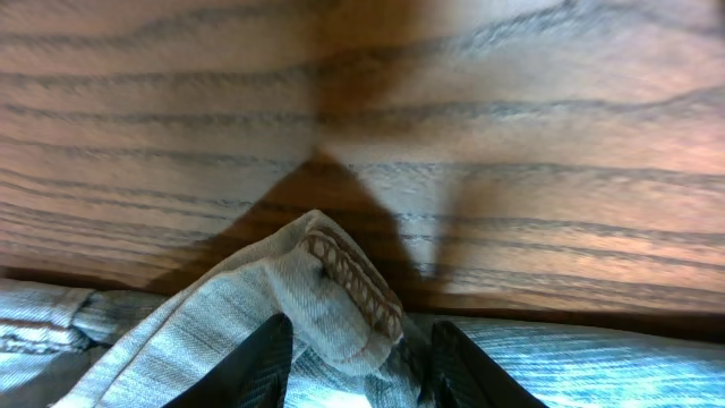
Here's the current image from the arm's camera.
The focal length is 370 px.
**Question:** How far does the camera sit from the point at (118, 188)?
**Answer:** about 9.2 cm

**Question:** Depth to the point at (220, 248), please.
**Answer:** about 10.1 cm

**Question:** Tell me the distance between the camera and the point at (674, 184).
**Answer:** about 8.1 cm

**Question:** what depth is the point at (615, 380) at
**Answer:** about 9.2 cm

